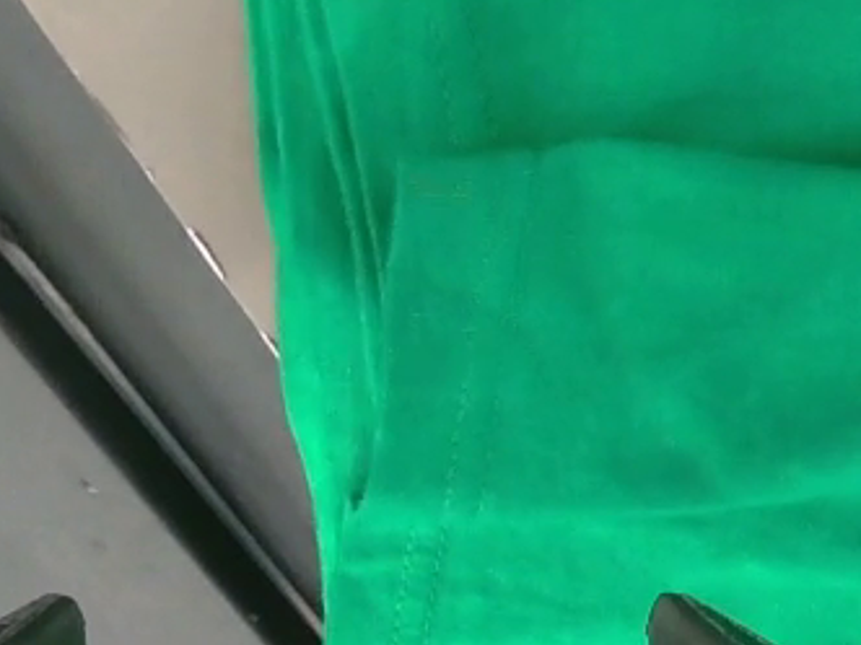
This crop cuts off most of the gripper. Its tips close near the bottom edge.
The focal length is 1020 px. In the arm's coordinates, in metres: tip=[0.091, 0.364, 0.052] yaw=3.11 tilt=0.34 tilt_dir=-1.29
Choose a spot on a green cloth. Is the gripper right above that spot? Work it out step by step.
Green cloth: at (743, 203)
Going straight down, the gripper lands at: (381, 521)
Gap right in the picture: about 0.049 m
Gap up in the picture: about 0.056 m
Picture right, in the arm's axes = (cos(yaw), sin(yaw)) = (cos(3.11), sin(3.11)) = (-1.000, 0.032)
Picture up, in the arm's axes = (-sin(yaw), cos(yaw)) = (-0.032, -1.000)
Move = gap right * picture right + gap up * picture up = 0.049 * (-1.000, 0.032) + 0.056 * (-0.032, -1.000) = (-0.051, -0.054) m
Target = tip + move = (0.091, 0.364) + (-0.051, -0.054) = (0.040, 0.310) m
Distance to move = sqrt((-0.051)^2 + (-0.054)^2) = 0.074 m
Lined up (within 0.02 m)? 0.074 >= 0.02, so no
